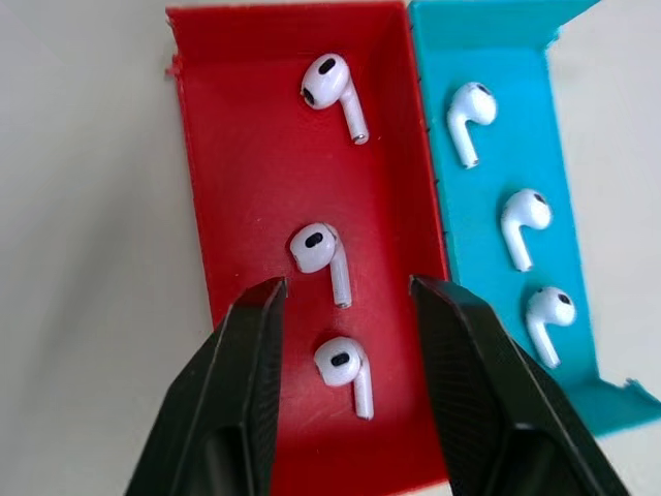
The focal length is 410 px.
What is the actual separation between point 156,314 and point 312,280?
6.4 cm

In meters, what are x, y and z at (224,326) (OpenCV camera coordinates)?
(-0.018, 0.014, 0.073)

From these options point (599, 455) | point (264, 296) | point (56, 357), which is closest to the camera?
point (599, 455)

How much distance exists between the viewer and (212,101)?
0.164 meters

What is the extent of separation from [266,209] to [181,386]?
4.48 inches

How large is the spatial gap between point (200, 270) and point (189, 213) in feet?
0.076

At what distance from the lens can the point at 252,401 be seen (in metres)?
0.061

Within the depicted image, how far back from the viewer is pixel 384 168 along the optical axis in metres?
0.182

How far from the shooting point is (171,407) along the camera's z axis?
61 mm

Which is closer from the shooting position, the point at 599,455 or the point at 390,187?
the point at 599,455

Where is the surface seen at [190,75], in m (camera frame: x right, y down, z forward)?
(-0.053, -0.068, 0.161)

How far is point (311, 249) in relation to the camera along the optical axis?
16.7 cm

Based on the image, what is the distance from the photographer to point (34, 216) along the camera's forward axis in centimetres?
15.1

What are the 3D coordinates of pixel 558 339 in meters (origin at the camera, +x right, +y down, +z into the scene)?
(0.115, 0.045, 0.199)

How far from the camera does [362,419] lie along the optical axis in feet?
0.570

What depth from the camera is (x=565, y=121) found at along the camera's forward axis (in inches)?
8.08

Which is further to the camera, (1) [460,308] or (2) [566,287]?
(2) [566,287]

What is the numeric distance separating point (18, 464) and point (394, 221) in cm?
17.1

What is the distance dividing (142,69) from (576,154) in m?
0.207

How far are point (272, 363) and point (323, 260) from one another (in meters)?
0.095

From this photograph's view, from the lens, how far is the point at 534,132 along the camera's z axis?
19.9 cm

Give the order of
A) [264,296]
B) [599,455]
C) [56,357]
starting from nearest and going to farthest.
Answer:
[599,455] < [264,296] < [56,357]

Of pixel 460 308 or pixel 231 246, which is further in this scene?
pixel 231 246
